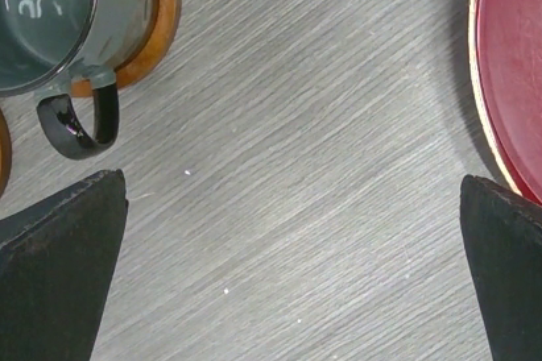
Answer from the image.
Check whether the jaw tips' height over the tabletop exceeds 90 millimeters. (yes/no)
Yes
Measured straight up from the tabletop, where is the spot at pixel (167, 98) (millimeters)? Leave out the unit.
0
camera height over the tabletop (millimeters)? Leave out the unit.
313
